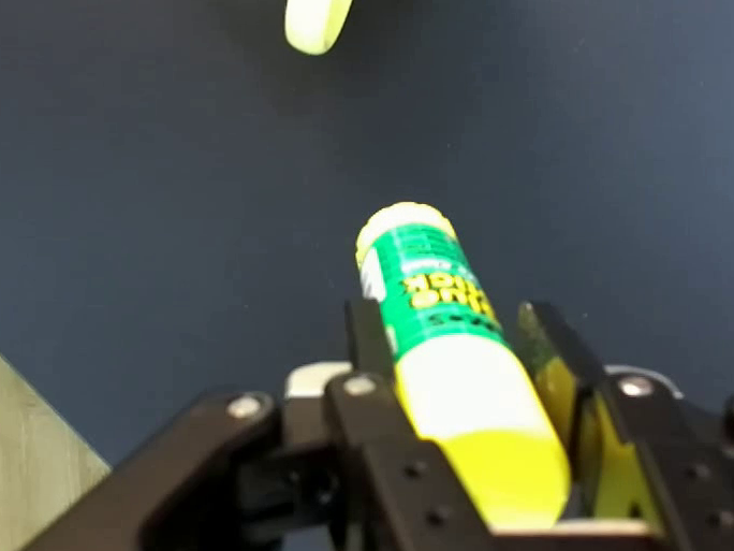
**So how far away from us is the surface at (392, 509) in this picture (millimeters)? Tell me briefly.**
Looks like 91mm.

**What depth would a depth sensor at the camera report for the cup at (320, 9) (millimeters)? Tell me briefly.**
Approximately 286mm.

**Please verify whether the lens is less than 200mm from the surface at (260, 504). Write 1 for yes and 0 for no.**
1

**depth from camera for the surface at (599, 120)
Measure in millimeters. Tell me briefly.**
About 360mm from the camera.

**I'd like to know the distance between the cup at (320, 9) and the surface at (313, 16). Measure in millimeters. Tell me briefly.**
Best guess: 4mm.

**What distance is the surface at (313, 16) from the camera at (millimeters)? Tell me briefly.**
288mm from the camera.

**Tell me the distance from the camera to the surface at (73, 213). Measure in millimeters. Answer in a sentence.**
That's 391mm.

